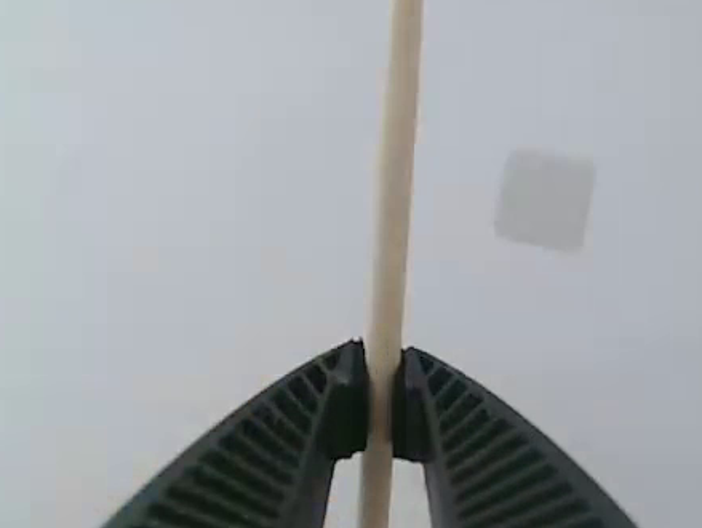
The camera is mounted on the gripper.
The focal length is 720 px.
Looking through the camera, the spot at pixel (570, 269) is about 412 mm away.
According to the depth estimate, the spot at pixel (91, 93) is 467 mm from the camera.
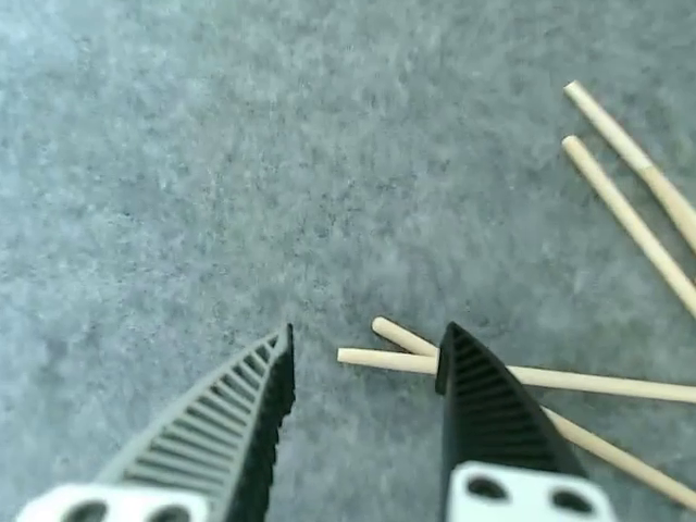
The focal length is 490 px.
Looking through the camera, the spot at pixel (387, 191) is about 181 mm away.
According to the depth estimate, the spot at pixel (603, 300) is 178 mm from the camera.
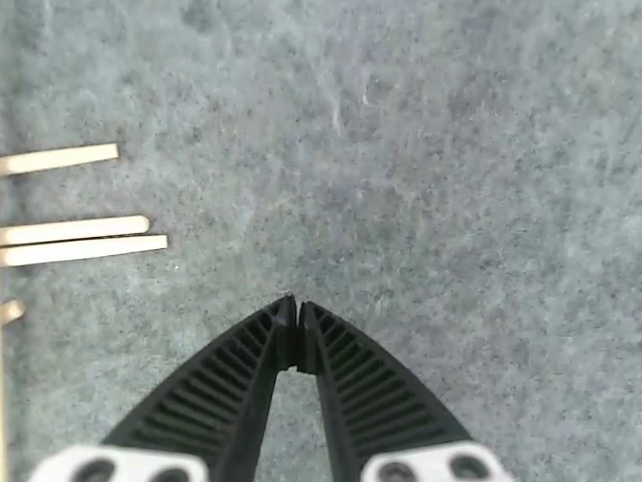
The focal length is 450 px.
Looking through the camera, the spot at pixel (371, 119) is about 149 mm away.
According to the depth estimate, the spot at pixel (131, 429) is 82 mm from the camera.
